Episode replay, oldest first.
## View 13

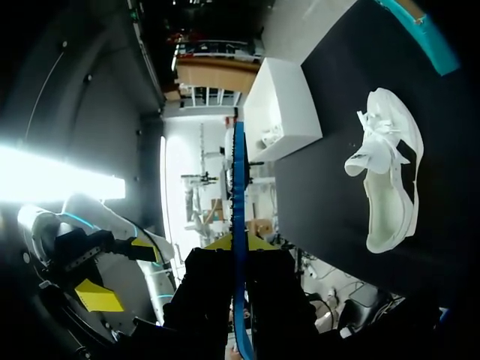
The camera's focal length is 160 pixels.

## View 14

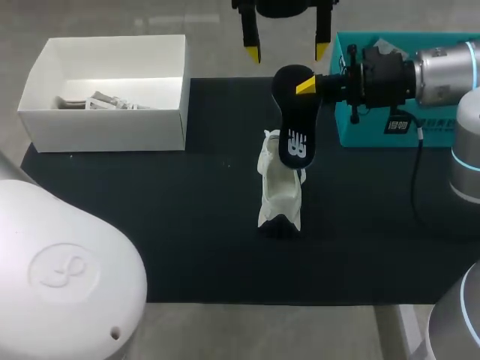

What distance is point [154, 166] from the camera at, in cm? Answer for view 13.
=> 432.0
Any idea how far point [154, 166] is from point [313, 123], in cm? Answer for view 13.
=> 482.4
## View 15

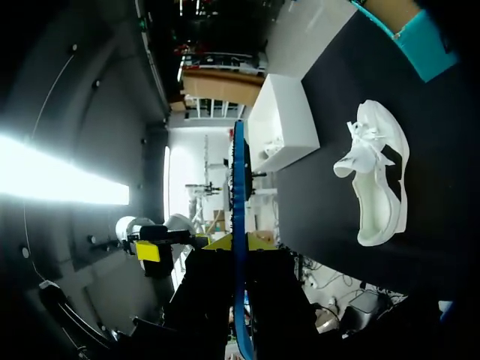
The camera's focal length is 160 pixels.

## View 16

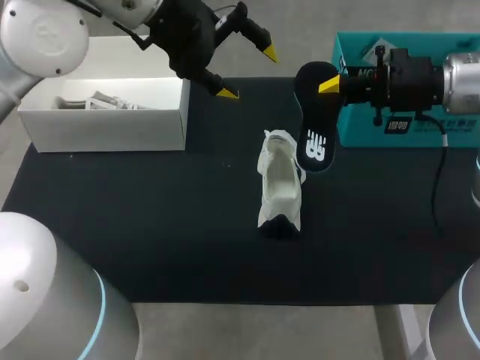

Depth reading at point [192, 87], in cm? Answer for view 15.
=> 298.0
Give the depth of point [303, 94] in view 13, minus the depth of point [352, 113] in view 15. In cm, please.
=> 11.4
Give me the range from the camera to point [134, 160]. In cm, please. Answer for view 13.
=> 381.4
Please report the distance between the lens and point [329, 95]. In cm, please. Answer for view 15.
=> 39.9
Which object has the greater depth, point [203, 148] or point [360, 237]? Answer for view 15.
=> point [203, 148]
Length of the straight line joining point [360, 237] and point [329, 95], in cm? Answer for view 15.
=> 41.6
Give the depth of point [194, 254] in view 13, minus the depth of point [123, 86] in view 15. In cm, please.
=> -245.5
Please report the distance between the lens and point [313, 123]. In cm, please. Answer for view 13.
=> 42.4
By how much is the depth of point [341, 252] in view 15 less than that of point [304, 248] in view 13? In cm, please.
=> 18.6
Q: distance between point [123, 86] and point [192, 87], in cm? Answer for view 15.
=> 176.6
